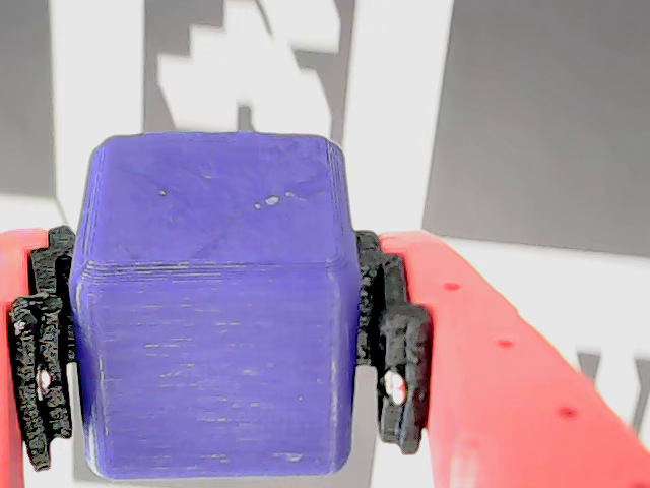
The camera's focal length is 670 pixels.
Prompt: Could you estimate how far the point at 543,195 is from the camera? A rough figure will do.
Response: Its depth is about 4 inches.

Prompt: I want to know how far the point at 558,218 is from the camera. A rough figure will do.
Response: It's about 4 inches away.

Prompt: Distance of the point at 402,29 from the lens? A rough figure will do.
Response: About 4 inches.

